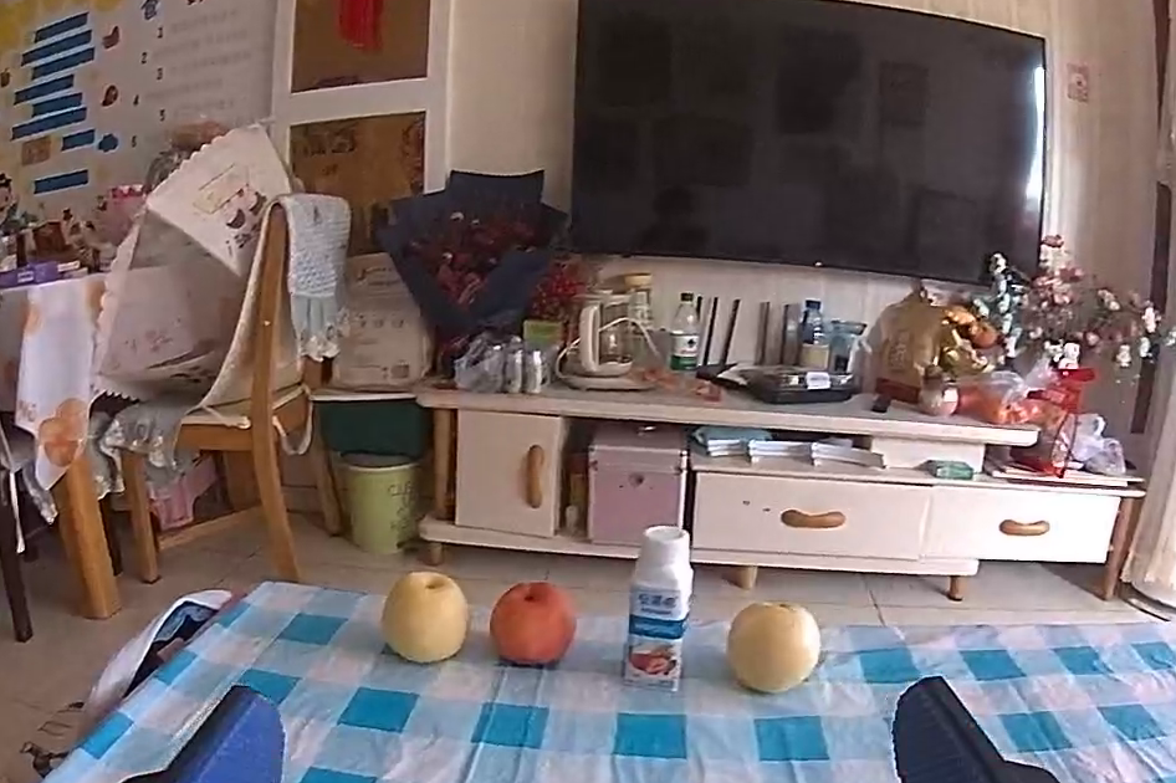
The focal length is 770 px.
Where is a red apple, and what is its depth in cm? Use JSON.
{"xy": [530, 618], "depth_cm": 65.9}
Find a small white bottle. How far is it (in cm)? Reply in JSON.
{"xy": [661, 584], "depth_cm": 61.8}
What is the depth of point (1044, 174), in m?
1.655
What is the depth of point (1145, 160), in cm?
160.6
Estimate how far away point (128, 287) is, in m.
1.394
